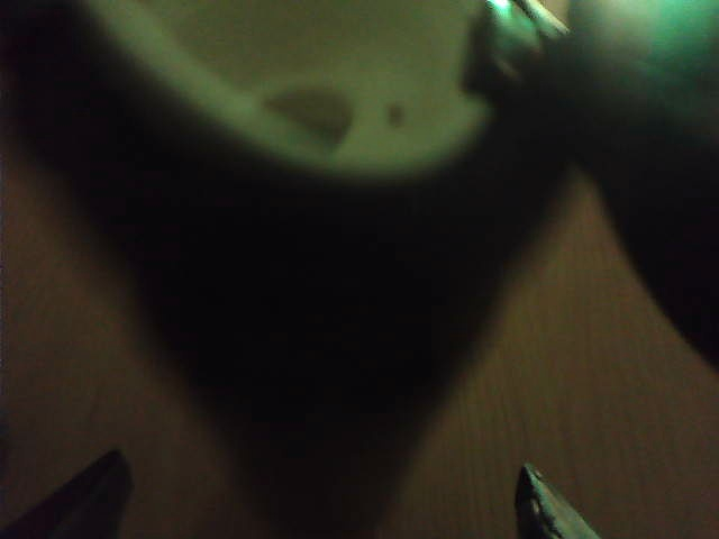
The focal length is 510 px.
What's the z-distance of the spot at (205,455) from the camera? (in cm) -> ~22.7cm.
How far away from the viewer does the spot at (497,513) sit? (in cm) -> ~21.9cm.
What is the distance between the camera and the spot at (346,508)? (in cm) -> ~21.7cm.
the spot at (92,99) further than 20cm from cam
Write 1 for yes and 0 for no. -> 1
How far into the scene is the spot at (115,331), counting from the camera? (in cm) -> ~25.7cm.
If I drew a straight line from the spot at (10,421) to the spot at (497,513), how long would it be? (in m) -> ~0.219m.
